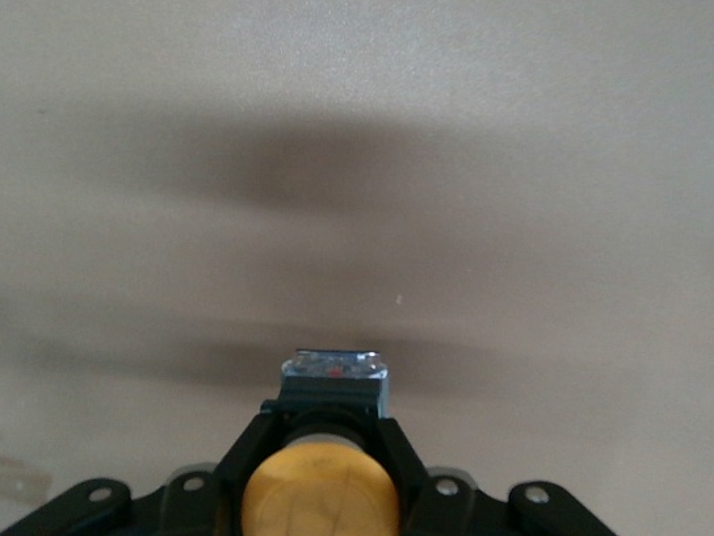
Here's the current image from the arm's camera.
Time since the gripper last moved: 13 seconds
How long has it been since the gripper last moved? It has been 13 seconds since the gripper last moved.
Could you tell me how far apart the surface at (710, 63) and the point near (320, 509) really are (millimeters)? 203mm
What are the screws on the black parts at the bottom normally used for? Screws are normally used to fasten parts together.
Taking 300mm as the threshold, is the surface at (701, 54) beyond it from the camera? no
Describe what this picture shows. A black gripper with a rounded yellow-orange piece and a clear tip reaches in from the bottom edge, over a plain pale surface with soft shadows.
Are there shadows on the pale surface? Yes, there are soft dark shadows across it.
